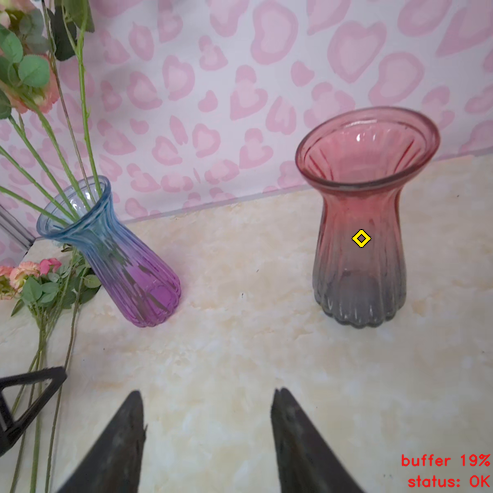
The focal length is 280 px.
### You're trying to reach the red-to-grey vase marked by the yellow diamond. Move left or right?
Right

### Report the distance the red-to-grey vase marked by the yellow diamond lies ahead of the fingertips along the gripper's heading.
Roughly 16.2 centimeters

